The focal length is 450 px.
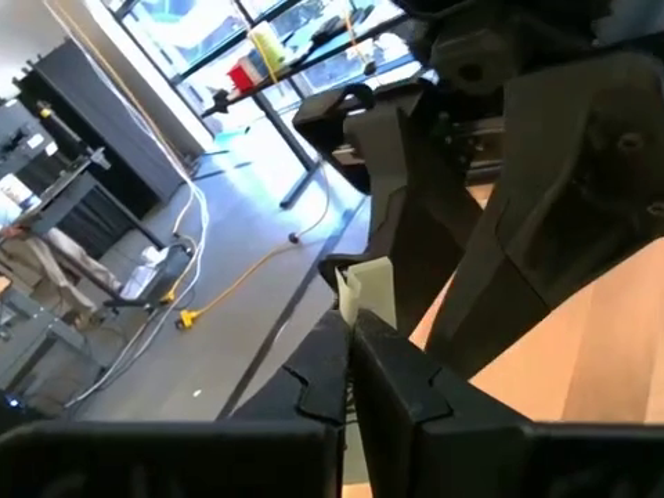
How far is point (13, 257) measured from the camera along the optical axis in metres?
3.028

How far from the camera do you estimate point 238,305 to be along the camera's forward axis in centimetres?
238.8

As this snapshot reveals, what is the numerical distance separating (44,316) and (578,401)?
301.8 cm

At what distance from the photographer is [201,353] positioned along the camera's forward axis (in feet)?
7.396

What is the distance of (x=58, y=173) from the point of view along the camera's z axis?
2.730 meters

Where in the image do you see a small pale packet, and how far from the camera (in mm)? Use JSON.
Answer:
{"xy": [367, 289], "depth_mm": 109}

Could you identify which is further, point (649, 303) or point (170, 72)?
point (170, 72)

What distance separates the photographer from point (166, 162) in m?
4.259

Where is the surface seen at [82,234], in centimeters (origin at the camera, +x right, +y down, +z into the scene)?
(-205.3, -11.9, 353.5)

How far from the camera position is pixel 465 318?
0.115 meters

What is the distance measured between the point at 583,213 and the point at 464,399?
0.079 m

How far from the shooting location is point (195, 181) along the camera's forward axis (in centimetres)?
448.5

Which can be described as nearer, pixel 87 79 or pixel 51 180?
pixel 51 180

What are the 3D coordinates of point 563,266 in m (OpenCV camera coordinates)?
(0.060, 0.005, 0.120)

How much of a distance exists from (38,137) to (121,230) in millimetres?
1281

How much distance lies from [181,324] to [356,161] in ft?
8.501

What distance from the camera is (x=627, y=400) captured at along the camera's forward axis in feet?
1.048

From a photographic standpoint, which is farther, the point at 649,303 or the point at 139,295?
the point at 139,295
